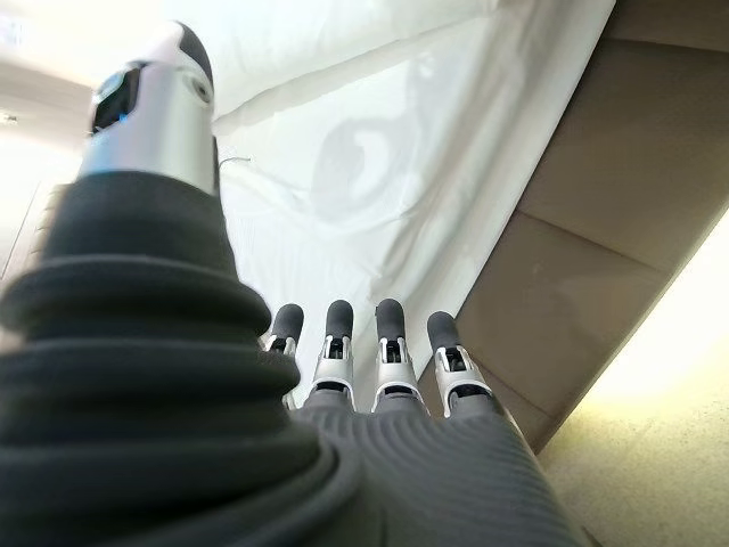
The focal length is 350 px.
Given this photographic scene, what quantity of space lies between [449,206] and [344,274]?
143 millimetres

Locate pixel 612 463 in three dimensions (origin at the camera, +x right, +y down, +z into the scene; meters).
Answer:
(0.368, 0.288, 0.496)

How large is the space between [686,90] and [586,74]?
8.5 centimetres

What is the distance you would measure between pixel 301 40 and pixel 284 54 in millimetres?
36

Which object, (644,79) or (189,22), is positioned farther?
(189,22)

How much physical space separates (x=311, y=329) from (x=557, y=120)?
0.37 metres

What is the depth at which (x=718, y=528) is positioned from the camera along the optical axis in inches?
16.30

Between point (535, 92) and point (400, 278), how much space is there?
0.784ft

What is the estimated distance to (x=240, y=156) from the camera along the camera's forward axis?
681 mm

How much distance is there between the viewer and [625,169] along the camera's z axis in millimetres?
361

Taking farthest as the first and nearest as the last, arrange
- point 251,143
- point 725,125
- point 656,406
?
point 251,143 > point 656,406 > point 725,125

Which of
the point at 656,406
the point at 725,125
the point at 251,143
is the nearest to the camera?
the point at 725,125

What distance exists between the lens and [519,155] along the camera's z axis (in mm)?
399

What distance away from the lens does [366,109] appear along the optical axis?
424mm

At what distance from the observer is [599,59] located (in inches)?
14.62

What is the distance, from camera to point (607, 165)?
14.55 inches

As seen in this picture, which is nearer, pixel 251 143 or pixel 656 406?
pixel 656 406

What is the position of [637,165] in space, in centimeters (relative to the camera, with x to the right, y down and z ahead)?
(28.8, -8.4, 35.6)

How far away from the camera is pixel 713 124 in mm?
322

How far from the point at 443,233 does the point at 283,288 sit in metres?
0.24

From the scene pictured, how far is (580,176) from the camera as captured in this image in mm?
384

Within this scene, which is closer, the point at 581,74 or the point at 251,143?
the point at 581,74

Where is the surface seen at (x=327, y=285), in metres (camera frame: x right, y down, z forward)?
(-0.018, 0.042, 0.449)
